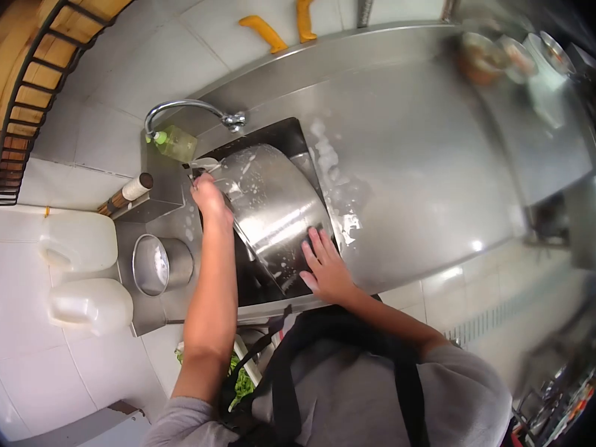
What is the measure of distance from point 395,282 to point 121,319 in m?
0.749

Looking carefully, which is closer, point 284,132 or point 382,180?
point 382,180

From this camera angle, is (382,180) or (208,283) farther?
(382,180)

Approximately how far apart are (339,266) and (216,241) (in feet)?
0.849

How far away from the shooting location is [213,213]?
36.7 centimetres

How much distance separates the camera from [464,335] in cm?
115.1

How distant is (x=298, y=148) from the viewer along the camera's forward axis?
0.820 metres

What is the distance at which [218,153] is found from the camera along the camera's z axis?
0.635 m

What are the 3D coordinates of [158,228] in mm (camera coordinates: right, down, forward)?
(-473, 17, 676)

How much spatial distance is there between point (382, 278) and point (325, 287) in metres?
0.163

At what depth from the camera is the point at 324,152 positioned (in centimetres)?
55.6

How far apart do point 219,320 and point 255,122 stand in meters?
0.519

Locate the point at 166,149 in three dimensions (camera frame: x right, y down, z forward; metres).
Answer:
(-0.366, -0.208, 0.541)

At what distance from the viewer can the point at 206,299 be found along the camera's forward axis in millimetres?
323

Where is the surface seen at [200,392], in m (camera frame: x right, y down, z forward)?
(-0.123, 0.222, 0.219)

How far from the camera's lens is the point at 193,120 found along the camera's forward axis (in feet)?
2.115

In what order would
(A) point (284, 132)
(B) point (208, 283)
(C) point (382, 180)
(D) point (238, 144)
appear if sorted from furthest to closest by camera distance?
(A) point (284, 132)
(D) point (238, 144)
(C) point (382, 180)
(B) point (208, 283)

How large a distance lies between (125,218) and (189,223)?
0.255m

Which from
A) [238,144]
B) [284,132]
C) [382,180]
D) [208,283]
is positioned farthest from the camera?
[284,132]

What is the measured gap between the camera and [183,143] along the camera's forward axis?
60.1cm

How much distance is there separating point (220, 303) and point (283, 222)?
0.202m

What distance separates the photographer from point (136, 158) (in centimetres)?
51.6

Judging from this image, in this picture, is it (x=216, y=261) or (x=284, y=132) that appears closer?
(x=216, y=261)
